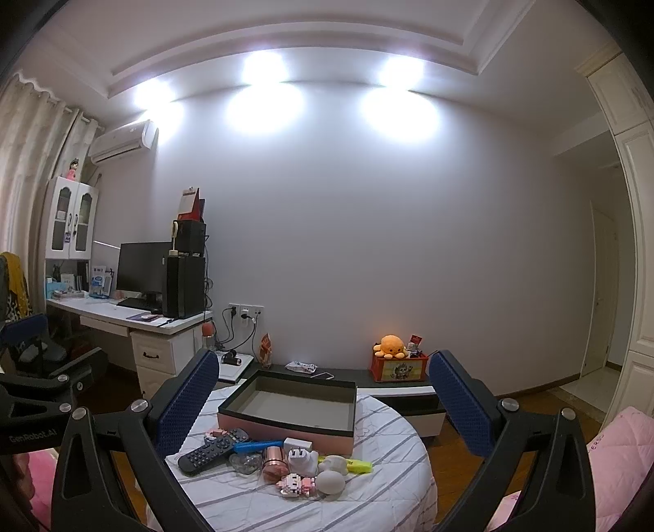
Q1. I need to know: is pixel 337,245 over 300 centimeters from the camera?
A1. no

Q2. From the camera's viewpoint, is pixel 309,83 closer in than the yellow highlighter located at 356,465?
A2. no

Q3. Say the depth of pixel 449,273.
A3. 159 centimeters

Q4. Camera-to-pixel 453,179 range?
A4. 157 centimeters

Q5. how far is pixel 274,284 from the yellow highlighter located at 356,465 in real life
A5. 133 centimeters

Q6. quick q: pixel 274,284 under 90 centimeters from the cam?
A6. no

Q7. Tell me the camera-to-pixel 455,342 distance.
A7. 160 centimeters

